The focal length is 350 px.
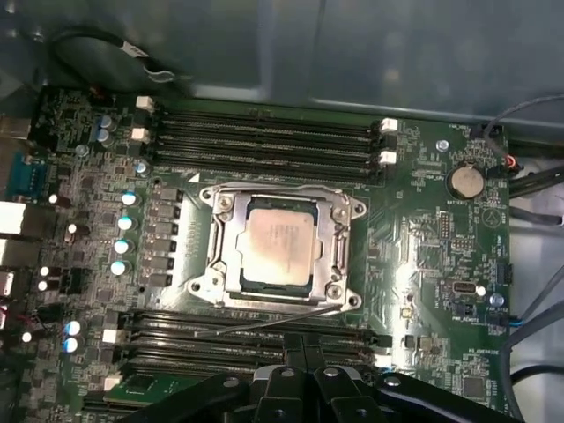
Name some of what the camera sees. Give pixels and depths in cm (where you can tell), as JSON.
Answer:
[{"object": "green motherboard", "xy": [422, 265], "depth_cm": 21.2}, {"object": "cpu cover", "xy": [328, 241], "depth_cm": 20.6}, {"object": "thin wire lever", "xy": [255, 326]}]

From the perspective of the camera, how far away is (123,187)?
216 mm

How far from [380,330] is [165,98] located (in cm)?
19.7

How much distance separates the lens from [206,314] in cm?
20.5

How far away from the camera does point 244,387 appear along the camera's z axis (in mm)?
104

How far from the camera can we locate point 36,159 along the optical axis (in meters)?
0.213

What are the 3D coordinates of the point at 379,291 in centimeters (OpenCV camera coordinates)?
(6.0, 4.5, 20.9)

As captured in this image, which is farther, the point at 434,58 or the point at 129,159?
the point at 129,159

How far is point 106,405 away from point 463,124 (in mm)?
272

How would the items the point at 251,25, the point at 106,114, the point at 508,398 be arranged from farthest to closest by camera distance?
the point at 106,114, the point at 508,398, the point at 251,25

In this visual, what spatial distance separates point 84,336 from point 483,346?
235mm

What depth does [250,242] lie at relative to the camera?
20.5 cm

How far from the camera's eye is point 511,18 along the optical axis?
0.138 metres

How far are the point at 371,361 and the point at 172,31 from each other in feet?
0.656

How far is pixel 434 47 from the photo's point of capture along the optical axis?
15.9cm

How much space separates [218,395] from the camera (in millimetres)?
99

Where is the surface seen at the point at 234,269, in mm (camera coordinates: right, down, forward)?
(-26, 31, 203)
